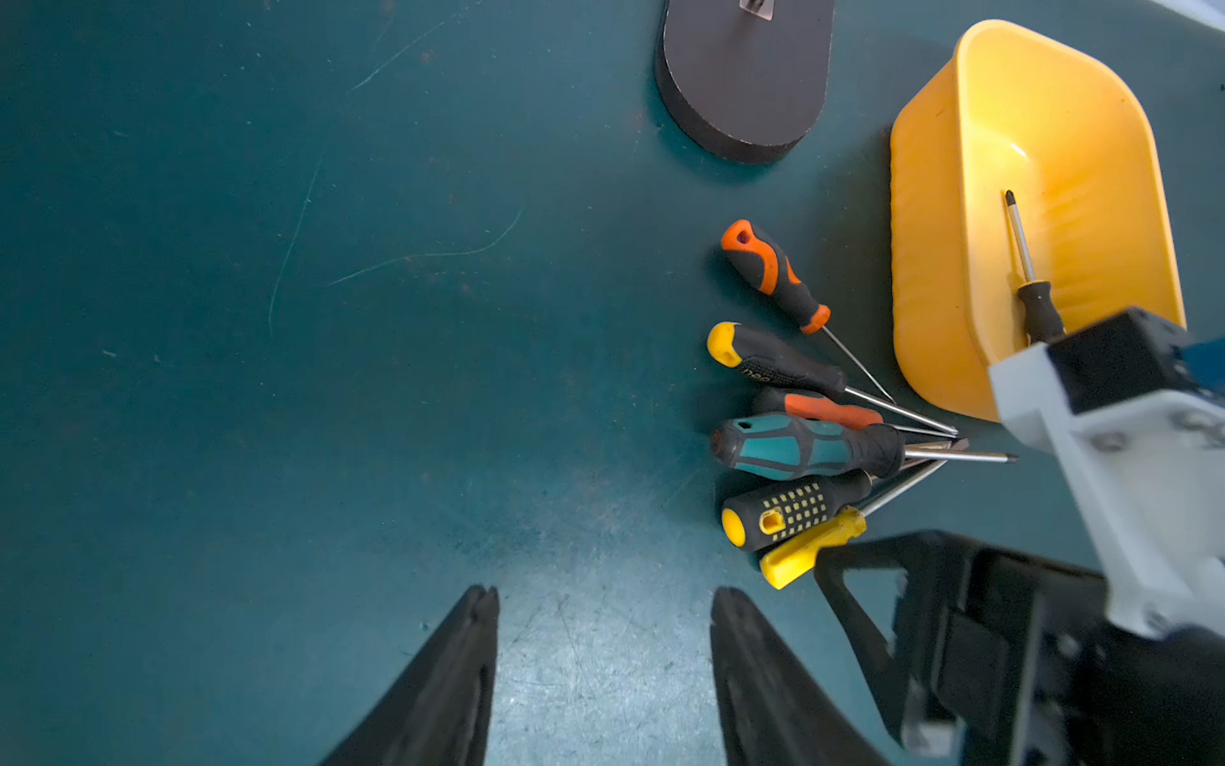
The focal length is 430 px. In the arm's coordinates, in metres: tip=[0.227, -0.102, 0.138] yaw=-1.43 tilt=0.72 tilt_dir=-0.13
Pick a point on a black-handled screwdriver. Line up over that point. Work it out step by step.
Black-handled screwdriver: at (746, 349)
Where the gripper would land: (550, 537)
Error right in the image ≈ 0.103 m
Error up in the image ≈ 0.092 m
Image right, in the arm's axes = (cos(yaw), sin(yaw)) = (cos(-1.43), sin(-1.43)) = (0.140, -0.990)
Image up, in the arm's axes = (-sin(yaw), cos(yaw)) = (0.990, 0.140)
Move = error right * image right + error up * image up = 0.103 * (0.140, -0.990) + 0.092 * (0.990, 0.140) = (0.105, -0.089) m
Target = tip + move = (0.227, -0.102) + (0.105, -0.089) = (0.332, -0.191) m
Distance to move = sqrt(0.105^2 + (-0.089)^2) = 0.138 m
Lined up before moving (within 0.02 m)? 0.138 >= 0.02, so no
